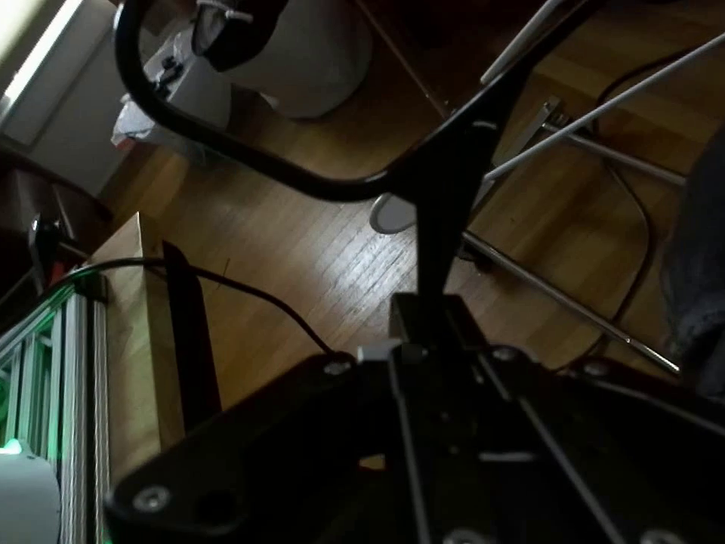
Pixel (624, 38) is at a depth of 1.22 m.
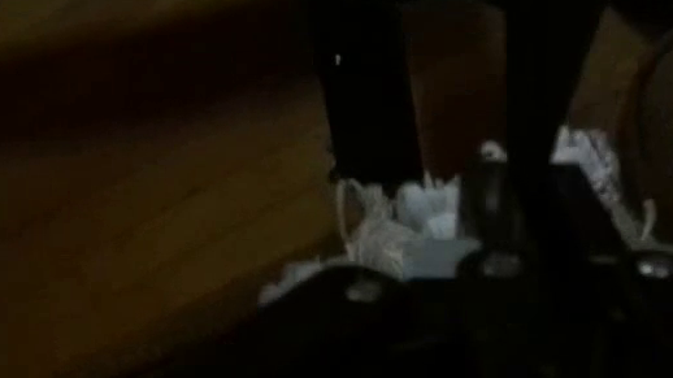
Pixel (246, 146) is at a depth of 0.96 m.
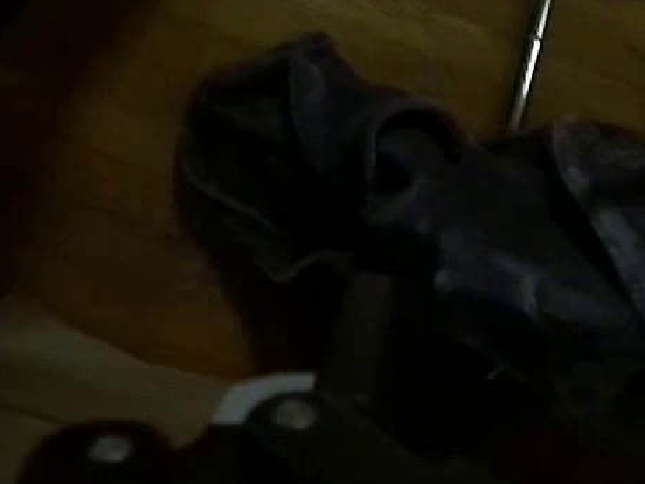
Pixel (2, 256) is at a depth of 1.06 m.
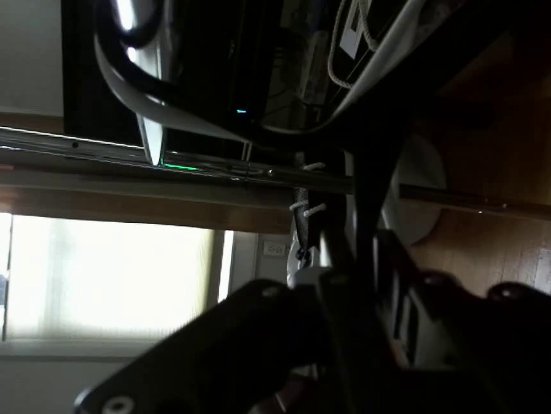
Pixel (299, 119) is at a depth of 1.90 m.
